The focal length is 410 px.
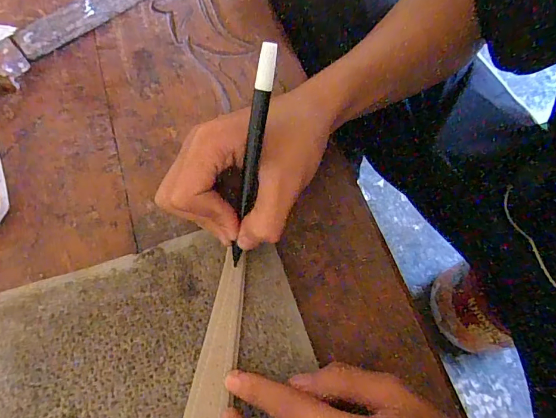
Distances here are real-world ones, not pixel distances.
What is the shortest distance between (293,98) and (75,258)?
7.44 inches

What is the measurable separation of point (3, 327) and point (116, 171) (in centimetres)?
13.0

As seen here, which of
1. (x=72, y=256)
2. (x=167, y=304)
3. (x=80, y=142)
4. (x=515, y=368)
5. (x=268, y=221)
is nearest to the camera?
(x=268, y=221)

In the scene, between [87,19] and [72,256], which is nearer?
[72,256]

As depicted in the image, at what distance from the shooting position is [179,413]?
23.9 cm

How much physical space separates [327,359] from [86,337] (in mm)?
150

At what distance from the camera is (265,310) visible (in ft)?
0.868

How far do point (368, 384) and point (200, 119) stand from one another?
0.235 metres

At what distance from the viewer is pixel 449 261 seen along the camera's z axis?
0.717 metres

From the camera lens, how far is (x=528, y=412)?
629 mm

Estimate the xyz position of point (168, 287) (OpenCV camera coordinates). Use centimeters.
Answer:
(-7.1, 5.1, 26.9)

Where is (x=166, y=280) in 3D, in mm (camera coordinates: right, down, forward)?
(-73, 47, 270)

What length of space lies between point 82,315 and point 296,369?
0.450ft

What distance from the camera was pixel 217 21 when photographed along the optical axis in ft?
1.277

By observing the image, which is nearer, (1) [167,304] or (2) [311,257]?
(1) [167,304]

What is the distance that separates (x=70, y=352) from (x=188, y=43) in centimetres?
27.1

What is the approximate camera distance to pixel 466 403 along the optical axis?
0.629m

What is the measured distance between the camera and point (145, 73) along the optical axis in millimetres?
358

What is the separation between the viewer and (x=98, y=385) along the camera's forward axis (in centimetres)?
24.3

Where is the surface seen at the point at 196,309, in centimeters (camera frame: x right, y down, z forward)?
(-5.2, 6.4, 26.3)

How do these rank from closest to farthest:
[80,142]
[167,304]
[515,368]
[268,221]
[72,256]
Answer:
[268,221] < [167,304] < [72,256] < [80,142] < [515,368]

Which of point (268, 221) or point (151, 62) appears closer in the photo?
point (268, 221)

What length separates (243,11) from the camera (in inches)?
15.52
